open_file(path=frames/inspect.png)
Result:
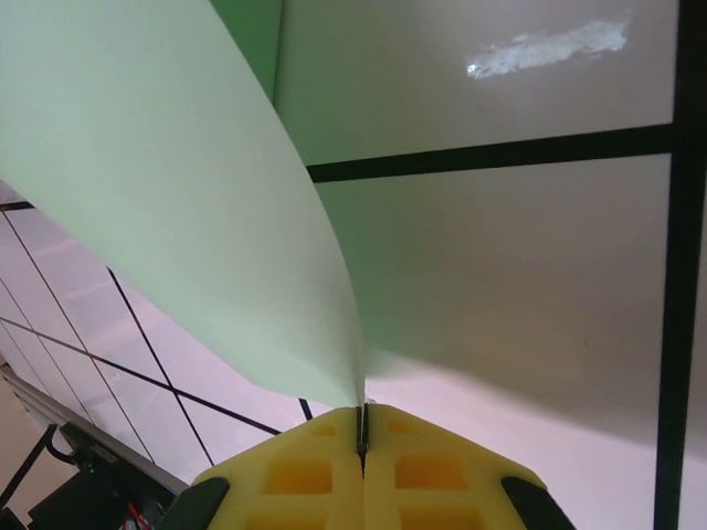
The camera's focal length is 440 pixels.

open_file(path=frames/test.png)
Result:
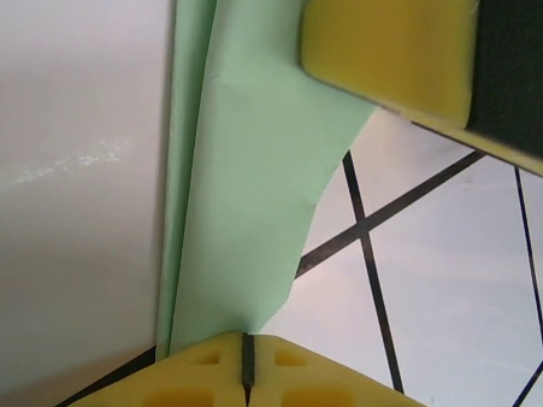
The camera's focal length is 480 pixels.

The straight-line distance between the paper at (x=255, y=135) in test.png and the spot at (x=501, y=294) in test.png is 13 centimeters.
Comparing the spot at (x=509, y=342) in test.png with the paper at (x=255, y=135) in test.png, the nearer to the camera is the paper at (x=255, y=135) in test.png.
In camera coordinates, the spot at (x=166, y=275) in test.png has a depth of 9 centimeters.
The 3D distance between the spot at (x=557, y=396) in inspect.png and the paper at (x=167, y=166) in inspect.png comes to 10 centimeters.
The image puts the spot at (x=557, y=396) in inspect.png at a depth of 9 centimeters.
